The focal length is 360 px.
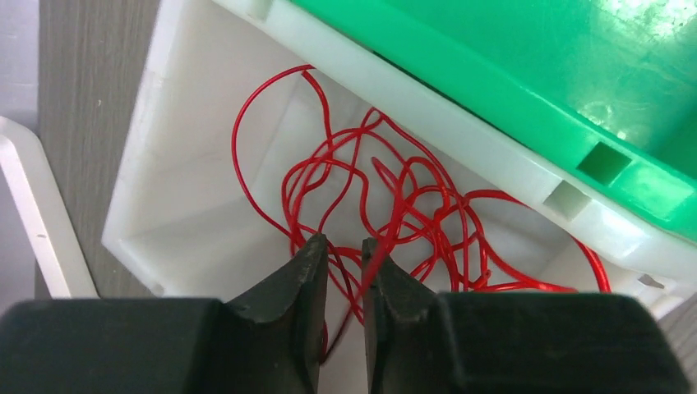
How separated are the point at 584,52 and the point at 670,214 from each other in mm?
85

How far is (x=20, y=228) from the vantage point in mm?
330

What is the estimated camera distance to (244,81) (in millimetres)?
142

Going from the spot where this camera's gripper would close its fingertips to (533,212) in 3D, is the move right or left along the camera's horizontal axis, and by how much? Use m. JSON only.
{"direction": "right", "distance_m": 0.079}

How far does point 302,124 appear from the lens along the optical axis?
0.594 feet

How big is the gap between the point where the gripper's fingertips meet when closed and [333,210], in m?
0.035

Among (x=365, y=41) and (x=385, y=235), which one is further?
(x=385, y=235)

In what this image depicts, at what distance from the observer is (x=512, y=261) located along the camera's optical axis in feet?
0.509

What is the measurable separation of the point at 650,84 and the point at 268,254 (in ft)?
0.557

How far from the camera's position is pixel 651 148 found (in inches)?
4.97

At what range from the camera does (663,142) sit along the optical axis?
0.409 ft

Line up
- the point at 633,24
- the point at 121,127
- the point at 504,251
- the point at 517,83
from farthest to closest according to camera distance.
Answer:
the point at 121,127, the point at 504,251, the point at 633,24, the point at 517,83

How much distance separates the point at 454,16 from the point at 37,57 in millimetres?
307

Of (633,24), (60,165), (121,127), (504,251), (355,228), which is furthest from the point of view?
(60,165)

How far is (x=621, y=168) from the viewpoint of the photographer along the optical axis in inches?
2.71

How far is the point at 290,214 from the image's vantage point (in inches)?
7.49

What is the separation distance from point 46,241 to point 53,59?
14.2 cm

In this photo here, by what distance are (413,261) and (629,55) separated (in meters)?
0.116

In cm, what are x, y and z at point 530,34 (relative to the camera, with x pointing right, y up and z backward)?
(6.9, 6.2, -13.3)

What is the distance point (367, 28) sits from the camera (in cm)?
8.3

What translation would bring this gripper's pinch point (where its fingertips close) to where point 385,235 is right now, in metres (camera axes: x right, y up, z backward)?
(0.020, 0.001, -0.017)

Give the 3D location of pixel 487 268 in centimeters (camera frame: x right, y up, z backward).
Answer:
(6.1, -3.0, -15.6)

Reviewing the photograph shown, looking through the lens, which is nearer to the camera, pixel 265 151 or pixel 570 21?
pixel 570 21

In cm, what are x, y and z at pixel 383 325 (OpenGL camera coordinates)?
(0.9, -3.1, -8.7)

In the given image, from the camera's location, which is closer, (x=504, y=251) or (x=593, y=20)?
(x=593, y=20)

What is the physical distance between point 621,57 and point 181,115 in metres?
0.158

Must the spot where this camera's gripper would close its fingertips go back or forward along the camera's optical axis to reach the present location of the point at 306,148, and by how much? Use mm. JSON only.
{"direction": "forward", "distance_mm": 34}
